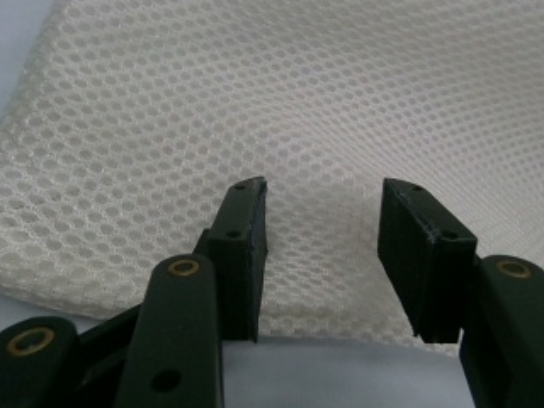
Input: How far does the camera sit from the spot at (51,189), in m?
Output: About 0.111 m.
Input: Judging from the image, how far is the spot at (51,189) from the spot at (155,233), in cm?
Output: They're about 3.6 cm apart.
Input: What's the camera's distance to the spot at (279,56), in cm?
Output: Estimated at 14.9 cm.
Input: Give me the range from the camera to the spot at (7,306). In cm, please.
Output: It's roughly 10.5 cm from the lens.
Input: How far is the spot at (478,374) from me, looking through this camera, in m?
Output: It's about 0.068 m away.
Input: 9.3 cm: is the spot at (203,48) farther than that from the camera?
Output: Yes
